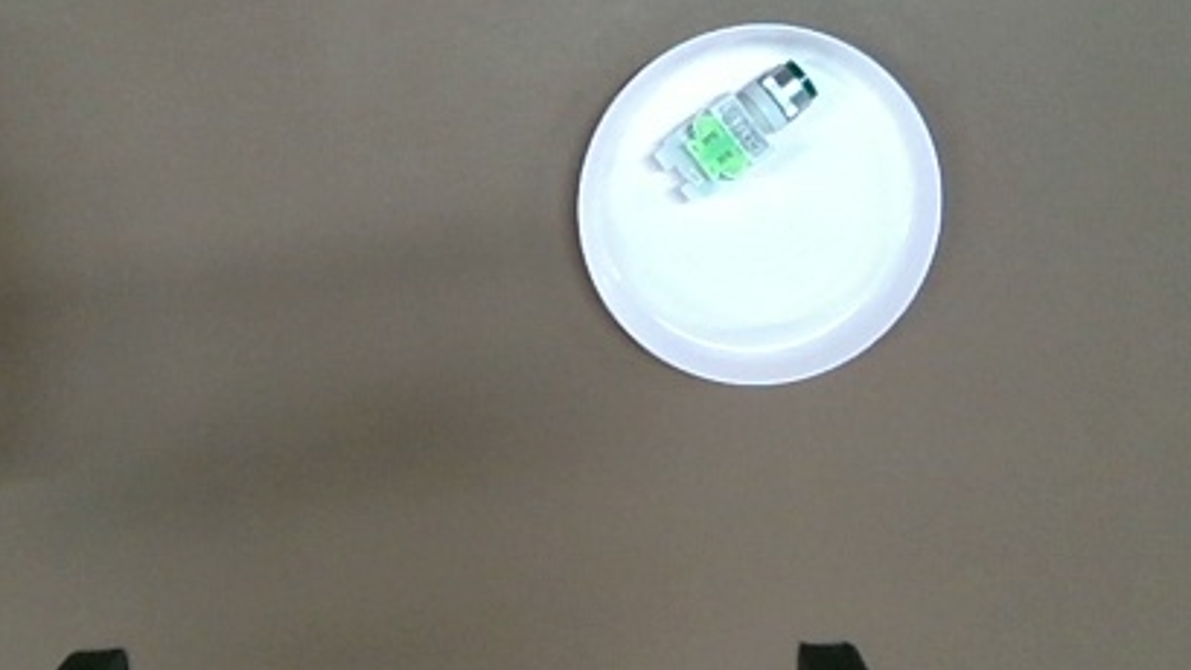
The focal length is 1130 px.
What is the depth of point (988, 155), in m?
0.581
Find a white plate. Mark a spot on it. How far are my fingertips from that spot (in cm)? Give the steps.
Where the fingertips would meet: at (465, 668), depth ≈ 16.4 cm
White plate: at (770, 281), depth ≈ 59.2 cm
Forward = object depth − fingertip depth = 59.2 − 16.4 = 42.8 cm
Right of the fingertips ≈ 13.2 cm
Down from the fingertips ≈ -4.8 cm
Straight-line distance = √(forward² + right² + down²) = √(42.8² + 13.2² + (-4.8)²) = 45.0 cm
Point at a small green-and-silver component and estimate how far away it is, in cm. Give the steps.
Pixel: (723, 138)
Opposite edges: (678, 176), (807, 75)
Apparent size = √((807 − 678)² + (176 − 75)²) = 164 px
Physical size ≈ 8.0 cm
Distance from the camera = focal length × physical size ÷ apparent size = 1130 × 8.0 ÷ 164 = 55.1 cm
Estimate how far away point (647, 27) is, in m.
0.575
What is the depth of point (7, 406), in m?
0.615
